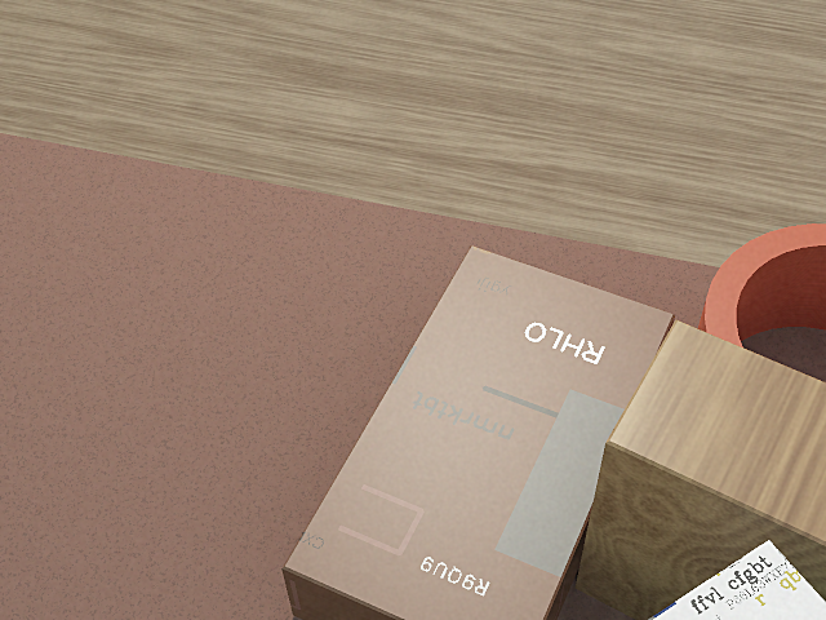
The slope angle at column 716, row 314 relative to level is 0°.
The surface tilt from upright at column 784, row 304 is 0°.
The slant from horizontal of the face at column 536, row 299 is 0°.
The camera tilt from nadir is 38°.
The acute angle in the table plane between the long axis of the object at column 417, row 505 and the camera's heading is 27°.
